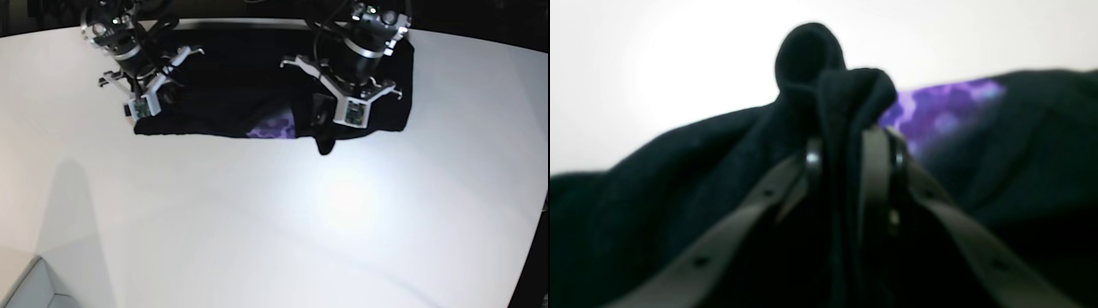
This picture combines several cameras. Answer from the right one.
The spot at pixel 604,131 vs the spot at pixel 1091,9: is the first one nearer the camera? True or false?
true

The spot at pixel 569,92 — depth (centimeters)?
As far as I can tell, the spot at pixel 569,92 is 19.4 centimeters from the camera.

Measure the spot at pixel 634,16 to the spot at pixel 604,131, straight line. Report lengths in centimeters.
The segment joining the spot at pixel 634,16 and the spot at pixel 604,131 has a length of 8.2 centimeters.

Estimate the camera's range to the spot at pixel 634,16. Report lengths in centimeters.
The image puts the spot at pixel 634,16 at a depth of 21.4 centimeters.

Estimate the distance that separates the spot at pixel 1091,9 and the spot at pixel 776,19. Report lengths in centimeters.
The distance separating the spot at pixel 1091,9 and the spot at pixel 776,19 is roughly 23.2 centimeters.

